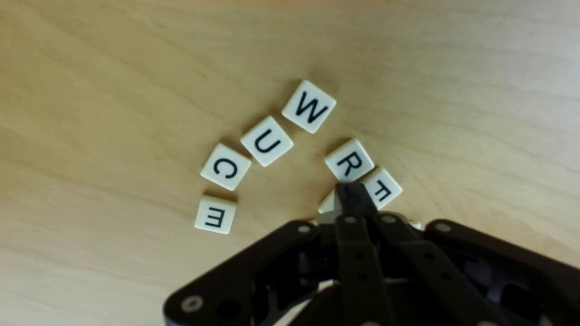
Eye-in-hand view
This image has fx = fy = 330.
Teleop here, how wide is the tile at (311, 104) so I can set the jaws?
1.9 centimetres
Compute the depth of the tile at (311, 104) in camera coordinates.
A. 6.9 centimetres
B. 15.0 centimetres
B
